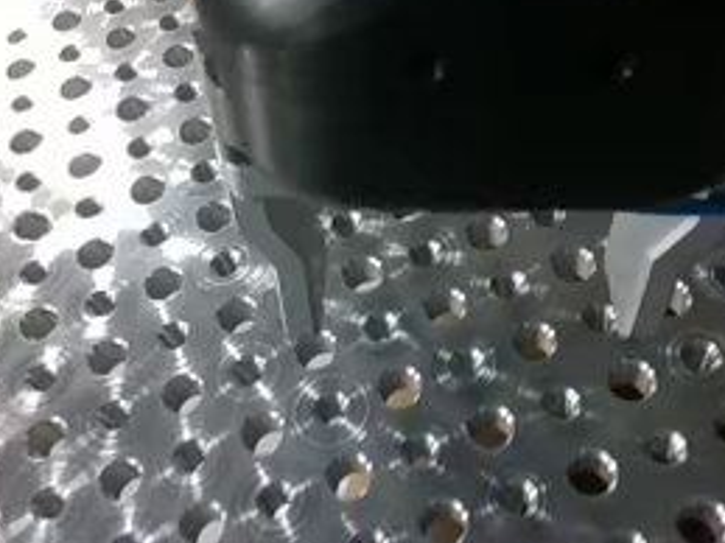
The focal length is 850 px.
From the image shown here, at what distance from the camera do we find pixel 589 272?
0.175 meters

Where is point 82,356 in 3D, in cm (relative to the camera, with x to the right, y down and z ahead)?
(-6.0, 1.8, 18.6)

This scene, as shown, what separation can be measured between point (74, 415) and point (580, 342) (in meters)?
0.104

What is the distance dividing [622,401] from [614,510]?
0.021m

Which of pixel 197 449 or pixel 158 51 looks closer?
pixel 197 449

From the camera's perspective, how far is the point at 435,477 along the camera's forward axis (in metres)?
0.158

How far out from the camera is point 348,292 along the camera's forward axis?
18.3cm

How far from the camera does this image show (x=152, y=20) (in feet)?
0.795

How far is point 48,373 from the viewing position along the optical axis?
0.185 m

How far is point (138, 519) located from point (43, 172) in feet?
0.319

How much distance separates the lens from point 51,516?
167mm

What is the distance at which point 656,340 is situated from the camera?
0.164 meters

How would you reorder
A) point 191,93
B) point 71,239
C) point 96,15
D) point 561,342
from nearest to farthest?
point 561,342 < point 71,239 < point 191,93 < point 96,15

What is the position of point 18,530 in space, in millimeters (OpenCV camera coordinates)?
(-66, 50, 167)

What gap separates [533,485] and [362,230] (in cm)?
6.8

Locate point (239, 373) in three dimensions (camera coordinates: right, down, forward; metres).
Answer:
(-0.025, 0.021, 0.177)

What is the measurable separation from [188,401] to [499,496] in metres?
0.066

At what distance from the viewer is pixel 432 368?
0.170 meters

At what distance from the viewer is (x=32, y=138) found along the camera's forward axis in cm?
22.5

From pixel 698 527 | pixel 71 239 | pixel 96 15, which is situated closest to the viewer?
pixel 698 527

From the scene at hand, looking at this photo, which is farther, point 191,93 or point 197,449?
point 191,93

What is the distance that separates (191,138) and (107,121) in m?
0.024

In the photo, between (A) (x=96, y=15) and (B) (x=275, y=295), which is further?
(A) (x=96, y=15)
